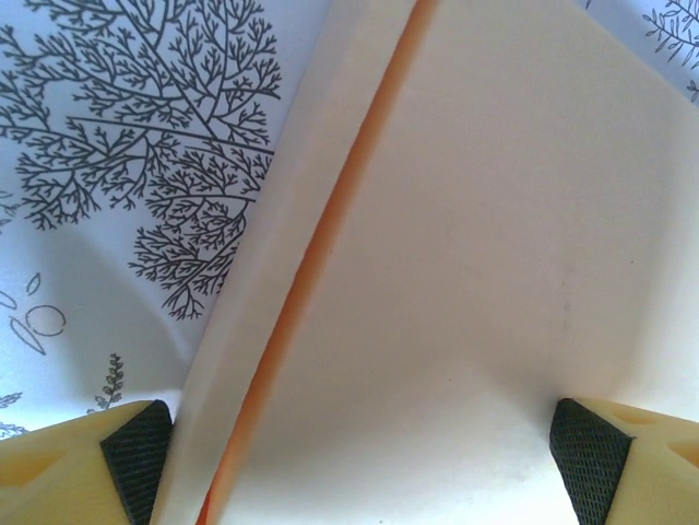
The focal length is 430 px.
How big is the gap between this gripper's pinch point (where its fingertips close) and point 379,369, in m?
0.012

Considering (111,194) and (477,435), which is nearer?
(111,194)

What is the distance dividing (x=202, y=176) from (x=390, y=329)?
0.052 metres

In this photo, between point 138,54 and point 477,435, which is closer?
point 138,54

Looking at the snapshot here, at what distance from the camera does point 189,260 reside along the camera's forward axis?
0.095 meters

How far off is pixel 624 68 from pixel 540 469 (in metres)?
0.105

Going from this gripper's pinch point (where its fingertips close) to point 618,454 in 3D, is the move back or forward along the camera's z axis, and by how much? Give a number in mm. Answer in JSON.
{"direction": "back", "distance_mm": 22}

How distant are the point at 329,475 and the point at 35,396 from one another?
69mm

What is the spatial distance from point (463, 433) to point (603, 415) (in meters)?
0.036

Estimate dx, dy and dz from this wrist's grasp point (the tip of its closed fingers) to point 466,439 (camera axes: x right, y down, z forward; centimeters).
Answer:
(2.7, 0.9, 1.2)

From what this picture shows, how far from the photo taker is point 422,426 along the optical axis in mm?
101

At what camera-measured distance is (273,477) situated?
3.63 inches

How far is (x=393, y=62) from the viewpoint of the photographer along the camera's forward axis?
0.085 m

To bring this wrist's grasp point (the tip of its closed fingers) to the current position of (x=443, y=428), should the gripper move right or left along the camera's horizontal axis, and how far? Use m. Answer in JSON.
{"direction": "right", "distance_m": 0.020}

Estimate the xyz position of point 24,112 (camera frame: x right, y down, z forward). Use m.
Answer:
(-0.060, -0.028, 0.077)

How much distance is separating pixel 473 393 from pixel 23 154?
0.354 feet

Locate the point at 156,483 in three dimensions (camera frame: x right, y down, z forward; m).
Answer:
(-0.041, 0.046, 0.088)

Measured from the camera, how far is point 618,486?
7.2 centimetres

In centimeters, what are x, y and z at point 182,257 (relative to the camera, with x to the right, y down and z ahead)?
(-3.8, -0.1, 9.5)

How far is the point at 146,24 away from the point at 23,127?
0.030 m

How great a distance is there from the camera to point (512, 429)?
0.359 ft

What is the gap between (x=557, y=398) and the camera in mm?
112

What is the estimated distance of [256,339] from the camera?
0.082 meters

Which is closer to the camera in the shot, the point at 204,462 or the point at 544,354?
the point at 204,462

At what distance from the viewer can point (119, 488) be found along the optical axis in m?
0.076
